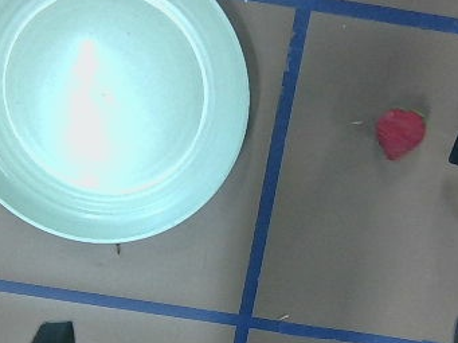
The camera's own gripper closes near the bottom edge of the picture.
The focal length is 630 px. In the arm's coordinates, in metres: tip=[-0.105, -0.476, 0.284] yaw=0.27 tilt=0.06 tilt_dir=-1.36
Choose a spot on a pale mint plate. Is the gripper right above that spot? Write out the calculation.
Pale mint plate: at (97, 81)
Spot straight below the gripper: (245, 133)
Gap right in the picture ≈ -0.098 m
Gap up in the picture ≈ 0.033 m
Picture right, in the arm's axes = (cos(yaw), sin(yaw)) = (cos(0.27), sin(0.27)) = (0.964, 0.267)
Picture up, in the arm's axes = (-sin(yaw), cos(yaw)) = (-0.267, 0.964)
Move = gap right * picture right + gap up * picture up = -0.098 * (0.964, 0.267) + 0.033 * (-0.267, 0.964) = (-0.103, 0.006) m
New position = tip + move = (-0.105, -0.476) + (-0.103, 0.006) = (-0.208, -0.470) m
Distance to move = sqrt((-0.103)^2 + 0.006^2) = 0.103 m
Lined up (within 0.02 m)? 0.103 >= 0.02, so no
